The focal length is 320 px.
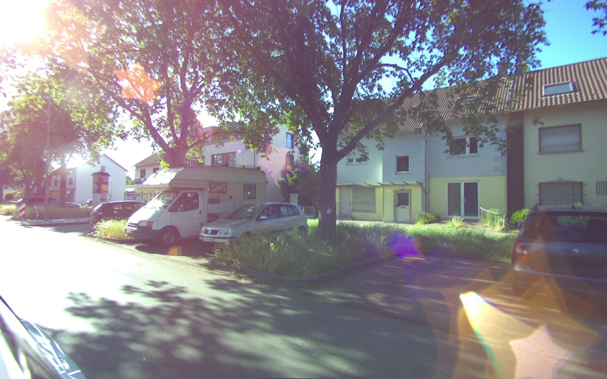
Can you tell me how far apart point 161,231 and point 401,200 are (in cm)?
1610

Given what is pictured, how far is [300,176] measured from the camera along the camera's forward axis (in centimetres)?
2695

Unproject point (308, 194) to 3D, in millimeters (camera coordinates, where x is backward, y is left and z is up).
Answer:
(-27721, -838, -498)

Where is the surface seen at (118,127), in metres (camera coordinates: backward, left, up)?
(-16.43, 9.41, 3.08)

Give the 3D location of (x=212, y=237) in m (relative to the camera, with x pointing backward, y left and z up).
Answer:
(-8.72, 2.37, -1.31)

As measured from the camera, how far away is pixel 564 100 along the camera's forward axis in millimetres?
16447

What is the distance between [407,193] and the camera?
21219 millimetres

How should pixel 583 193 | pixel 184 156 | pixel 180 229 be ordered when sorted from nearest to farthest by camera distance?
pixel 180 229 → pixel 184 156 → pixel 583 193

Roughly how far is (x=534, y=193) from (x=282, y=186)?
18.0m

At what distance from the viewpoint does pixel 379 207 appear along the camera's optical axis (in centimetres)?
2280

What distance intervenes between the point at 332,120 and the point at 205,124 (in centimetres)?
1022

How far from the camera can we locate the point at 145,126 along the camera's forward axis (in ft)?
44.4

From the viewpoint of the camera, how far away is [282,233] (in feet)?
27.5

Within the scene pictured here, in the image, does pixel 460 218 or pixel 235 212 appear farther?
pixel 460 218

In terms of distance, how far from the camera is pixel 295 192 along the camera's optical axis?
28.9 m

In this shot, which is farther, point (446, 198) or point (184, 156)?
point (446, 198)

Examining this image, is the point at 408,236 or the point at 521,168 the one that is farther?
the point at 521,168

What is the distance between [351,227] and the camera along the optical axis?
11.6 meters

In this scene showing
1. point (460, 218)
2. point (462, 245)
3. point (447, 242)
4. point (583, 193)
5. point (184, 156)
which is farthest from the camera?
point (460, 218)

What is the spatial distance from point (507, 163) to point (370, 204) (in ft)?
29.2

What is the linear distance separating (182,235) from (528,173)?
18.2 meters

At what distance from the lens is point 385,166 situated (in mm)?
22046

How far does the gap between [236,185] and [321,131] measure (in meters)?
4.55
